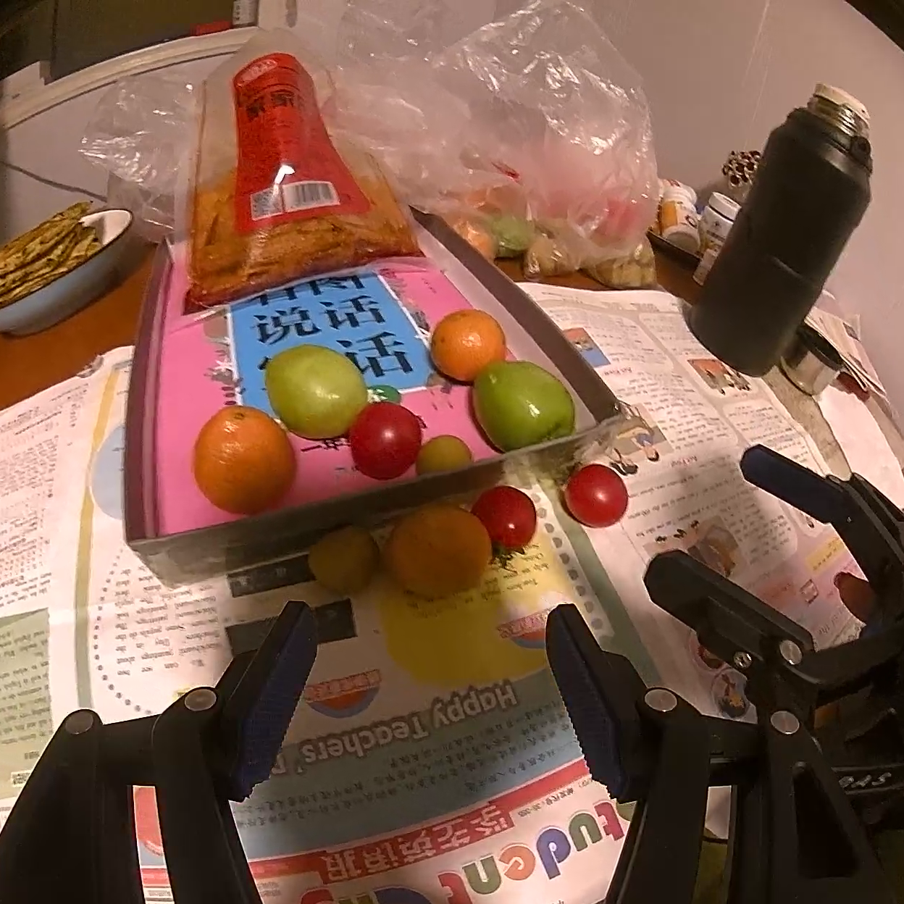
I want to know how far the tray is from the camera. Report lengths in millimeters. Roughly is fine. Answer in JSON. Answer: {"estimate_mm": 156}
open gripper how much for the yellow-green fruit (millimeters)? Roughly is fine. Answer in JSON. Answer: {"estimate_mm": 27}
